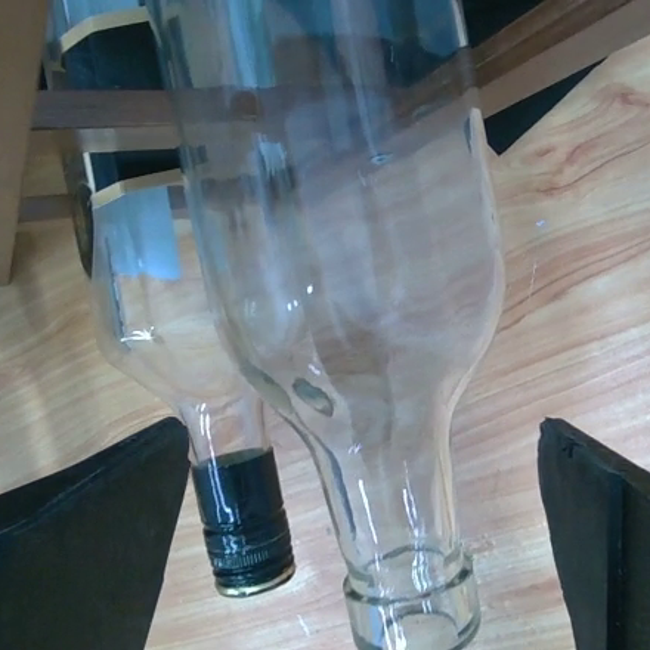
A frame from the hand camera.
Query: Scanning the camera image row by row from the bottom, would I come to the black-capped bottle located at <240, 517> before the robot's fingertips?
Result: Yes.
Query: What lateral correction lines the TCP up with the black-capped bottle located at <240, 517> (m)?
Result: 0.043 metres to the left.
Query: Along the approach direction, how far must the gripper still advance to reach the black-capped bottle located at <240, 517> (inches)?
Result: 0.5 inches from the fingertips.
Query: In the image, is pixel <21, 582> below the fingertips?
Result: Yes.
